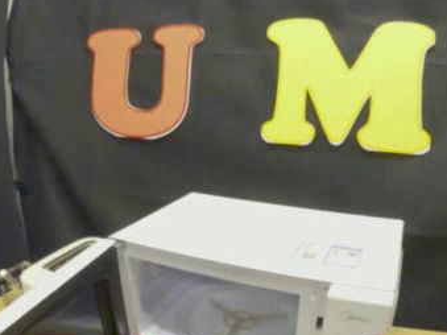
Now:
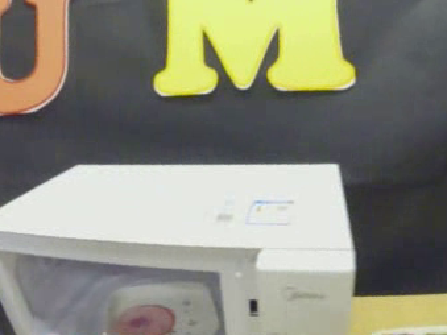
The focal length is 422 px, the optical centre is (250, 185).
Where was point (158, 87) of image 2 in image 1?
[265, 135]
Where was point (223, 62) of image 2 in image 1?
[321, 120]
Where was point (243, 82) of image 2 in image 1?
[336, 139]
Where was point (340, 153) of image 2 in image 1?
[411, 207]
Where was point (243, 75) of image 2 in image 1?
[336, 133]
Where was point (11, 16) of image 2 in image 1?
[140, 52]
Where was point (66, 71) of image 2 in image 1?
[186, 109]
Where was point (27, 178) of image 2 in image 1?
[143, 194]
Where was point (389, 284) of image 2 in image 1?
[434, 321]
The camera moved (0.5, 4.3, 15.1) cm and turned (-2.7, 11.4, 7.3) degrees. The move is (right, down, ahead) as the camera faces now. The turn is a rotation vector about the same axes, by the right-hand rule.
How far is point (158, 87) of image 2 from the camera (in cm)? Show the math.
Same point in image 1: (265, 135)
Lens distortion: too large to triangulate
Depth ≈ 75.6 cm
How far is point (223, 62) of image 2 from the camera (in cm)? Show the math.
Same point in image 1: (321, 120)
Lens distortion: too large to triangulate
Depth ≈ 74.0 cm
